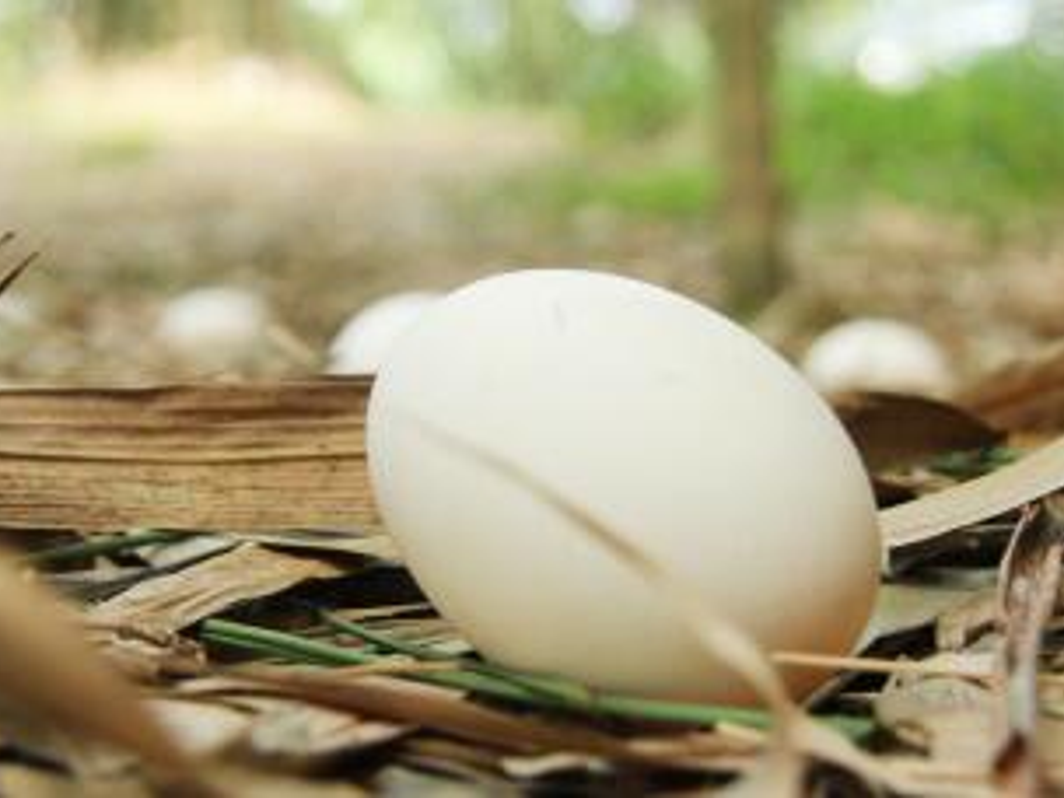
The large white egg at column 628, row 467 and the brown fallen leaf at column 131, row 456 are 0.083 meters apart.
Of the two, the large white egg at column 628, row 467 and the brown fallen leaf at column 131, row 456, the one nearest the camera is the large white egg.
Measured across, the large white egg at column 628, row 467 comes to 0.043 meters.
